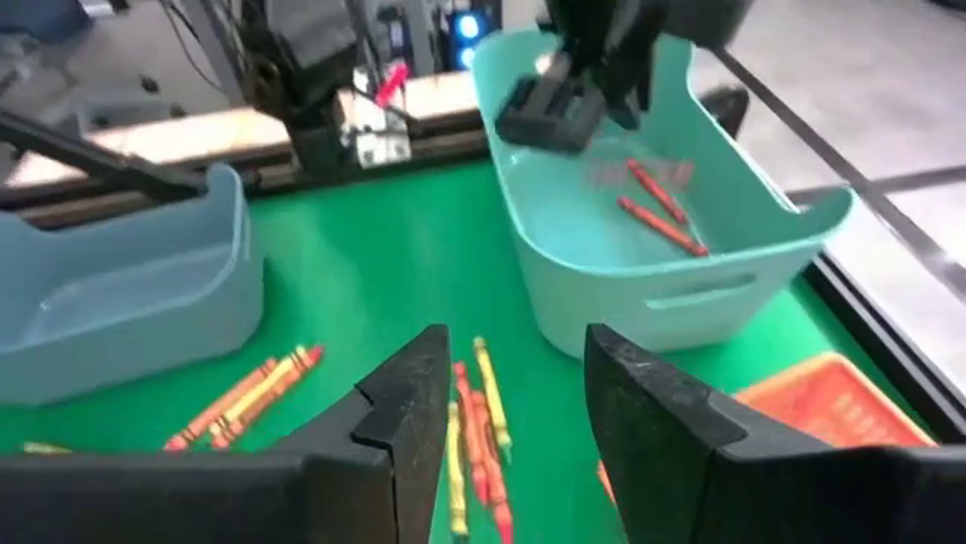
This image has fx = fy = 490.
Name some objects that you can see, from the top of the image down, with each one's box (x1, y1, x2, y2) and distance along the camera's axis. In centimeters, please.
- mint green plastic bin: [472, 30, 853, 357]; 39.9 cm
- red crayon: [628, 159, 687, 224]; 44.5 cm
- blue gray plastic bin: [0, 166, 263, 405]; 39.6 cm
- orange crayon: [617, 196, 708, 257]; 41.7 cm
- yellow crayon: [474, 337, 512, 461]; 30.8 cm
- orange crayon: [210, 346, 323, 449]; 34.3 cm
- yellow crayon: [208, 346, 311, 437]; 34.7 cm
- orange plastic basket: [735, 354, 936, 447]; 27.3 cm
- orange crayon: [163, 358, 278, 450]; 31.7 cm
- orange crayon: [453, 361, 489, 505]; 30.2 cm
- orange crayon: [472, 391, 513, 544]; 27.1 cm

